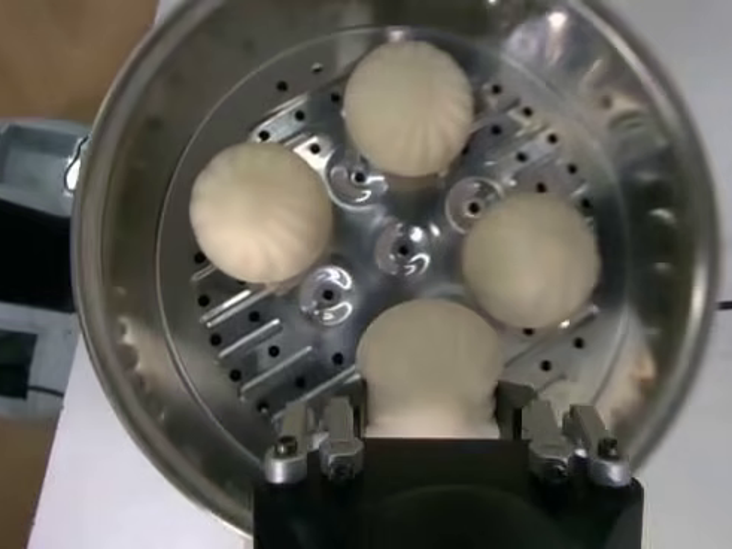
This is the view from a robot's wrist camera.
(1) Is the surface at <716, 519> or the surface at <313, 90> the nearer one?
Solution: surface at <313, 90>
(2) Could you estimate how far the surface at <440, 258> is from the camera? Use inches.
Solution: 11.5
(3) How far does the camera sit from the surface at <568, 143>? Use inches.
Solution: 11.5
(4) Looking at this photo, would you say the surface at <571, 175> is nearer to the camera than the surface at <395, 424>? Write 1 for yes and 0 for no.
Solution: 0
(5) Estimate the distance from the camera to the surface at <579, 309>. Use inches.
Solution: 10.7
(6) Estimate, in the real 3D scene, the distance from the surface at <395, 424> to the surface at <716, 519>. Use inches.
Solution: 14.5
